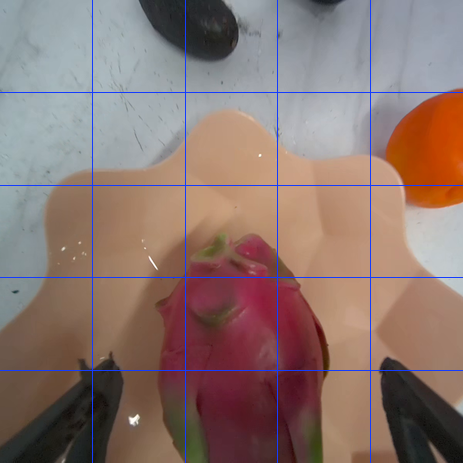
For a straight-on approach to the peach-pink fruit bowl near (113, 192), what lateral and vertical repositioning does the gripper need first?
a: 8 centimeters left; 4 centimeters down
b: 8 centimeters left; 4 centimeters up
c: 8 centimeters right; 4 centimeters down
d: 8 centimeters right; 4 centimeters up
b
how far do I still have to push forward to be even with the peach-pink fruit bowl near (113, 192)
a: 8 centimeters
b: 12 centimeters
a
